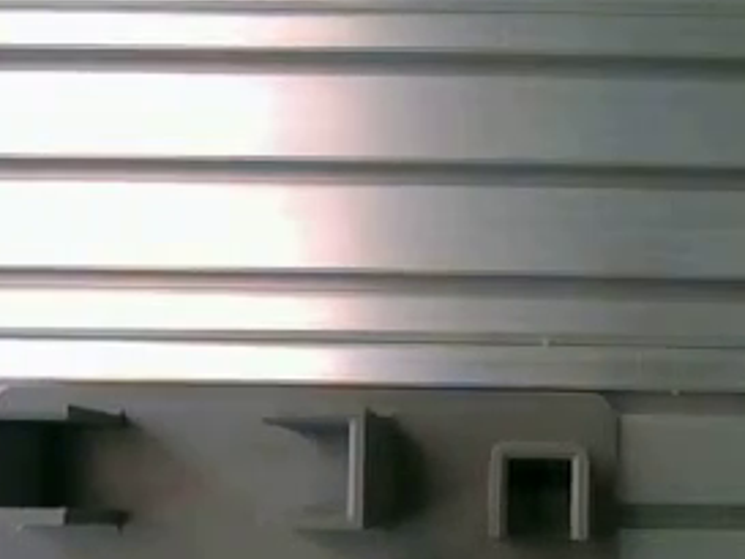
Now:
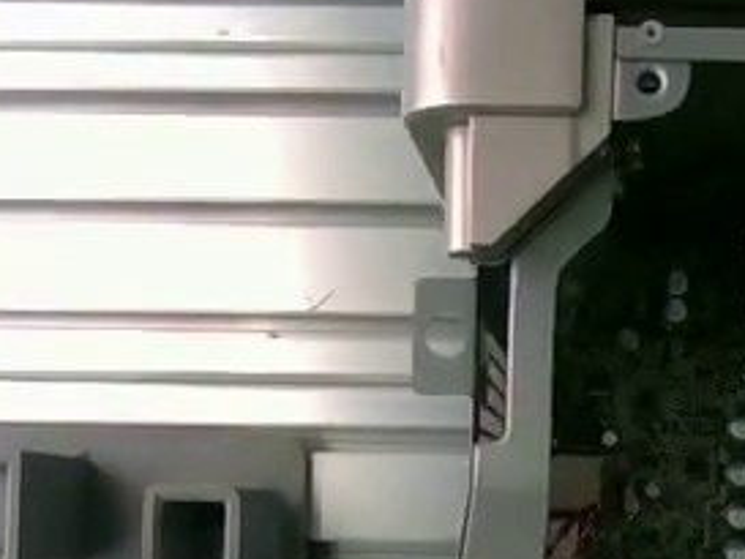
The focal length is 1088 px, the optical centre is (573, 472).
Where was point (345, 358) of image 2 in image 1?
[653, 321]
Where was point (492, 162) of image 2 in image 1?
out of view
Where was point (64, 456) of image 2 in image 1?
[382, 417]
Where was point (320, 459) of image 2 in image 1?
[628, 422]
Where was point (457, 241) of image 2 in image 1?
out of view
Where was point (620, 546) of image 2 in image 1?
out of view
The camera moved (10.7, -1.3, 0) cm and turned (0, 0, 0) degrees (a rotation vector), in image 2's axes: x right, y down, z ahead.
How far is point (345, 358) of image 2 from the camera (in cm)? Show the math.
In image 1: (653, 321)
Lens distortion: small
With the camera's turn undone = (653, 321) rotated by (0, 0, 0) degrees = (653, 321)
Disparity in x = 653 - 345 = 308 px
Pixels from centre = 653 - 573 = 80 px
Depth = (focal length * move right - pixels from centre * move ahead) / disparity = (1088 * 10.7 - 80 * 0) / 308 = (11641.6 - 0) / 308 = 11641.6 / 308 = 37.8 cm
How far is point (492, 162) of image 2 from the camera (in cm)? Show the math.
In image 1: out of view, so can't triangulate
Estimated depth ≈ 21.2 cm
